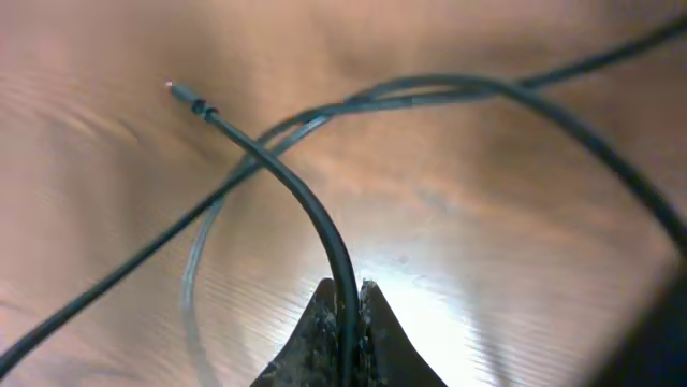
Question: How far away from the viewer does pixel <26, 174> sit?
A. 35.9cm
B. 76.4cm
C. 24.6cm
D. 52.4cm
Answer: A

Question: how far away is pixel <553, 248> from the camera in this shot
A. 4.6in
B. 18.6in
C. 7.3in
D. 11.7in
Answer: C

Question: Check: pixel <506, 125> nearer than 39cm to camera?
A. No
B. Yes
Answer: B

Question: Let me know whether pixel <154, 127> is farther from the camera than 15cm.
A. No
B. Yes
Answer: B

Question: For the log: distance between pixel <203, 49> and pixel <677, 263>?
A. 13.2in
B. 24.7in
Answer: A

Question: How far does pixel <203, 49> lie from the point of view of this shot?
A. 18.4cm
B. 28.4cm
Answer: B

